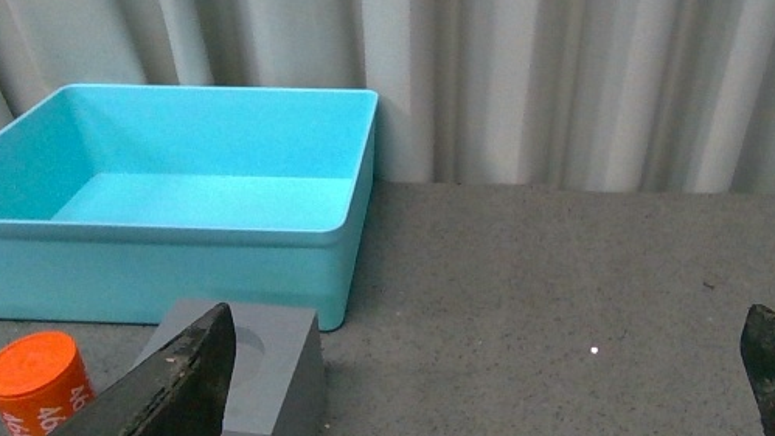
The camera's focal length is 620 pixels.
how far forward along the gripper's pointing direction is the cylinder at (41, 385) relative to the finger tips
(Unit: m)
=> 0.149 meters
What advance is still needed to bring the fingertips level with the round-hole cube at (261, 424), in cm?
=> 12.7 centimeters
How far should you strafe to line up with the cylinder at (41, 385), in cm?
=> Left 21.0 centimeters
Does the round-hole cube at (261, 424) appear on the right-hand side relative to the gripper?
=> No
